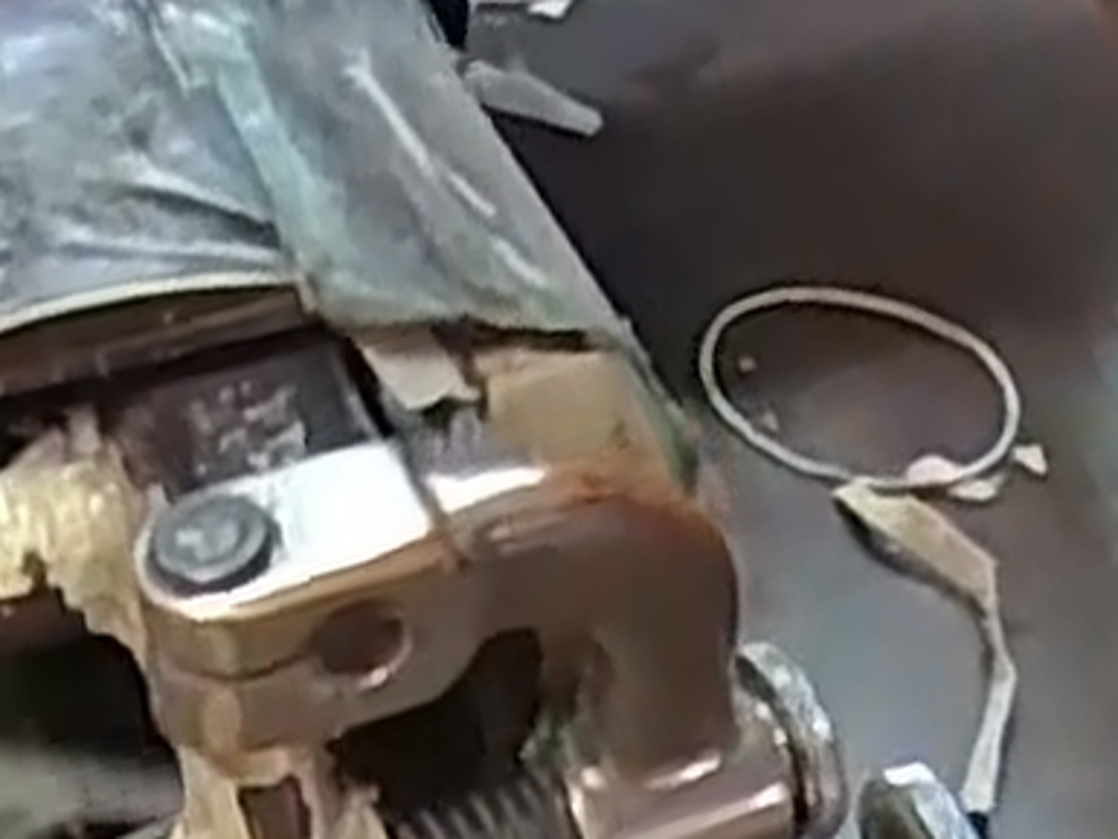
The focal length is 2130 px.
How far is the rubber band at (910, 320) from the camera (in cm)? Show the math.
Edge pixels: (693, 371), (1025, 409)
Real size ≈ 6.0 cm
Size in the image = √((1025 - 693)² + (409 - 371)²) = 334 px
Distance from the camera = focal length · real size / size in the image = 2130 · 6.0 / 334 = 38.3 cm
